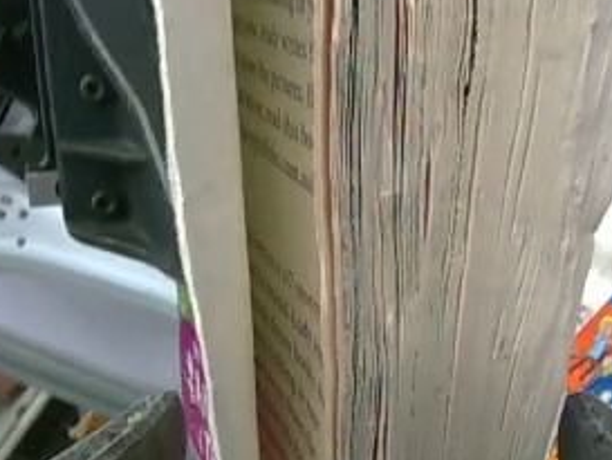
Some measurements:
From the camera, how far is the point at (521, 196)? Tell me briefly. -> From where the picture was taken, the point at (521, 196) is about 9.4 cm away.
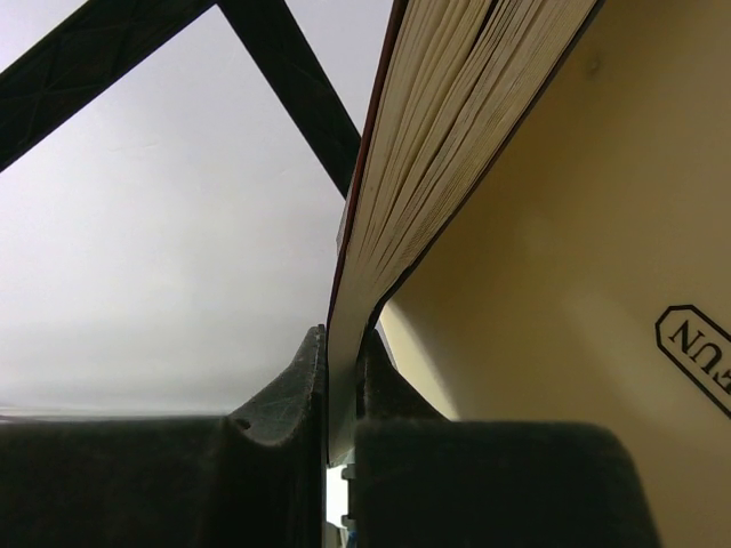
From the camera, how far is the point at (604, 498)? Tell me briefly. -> From where the picture was taken, the point at (604, 498) is about 3.0 cm away.
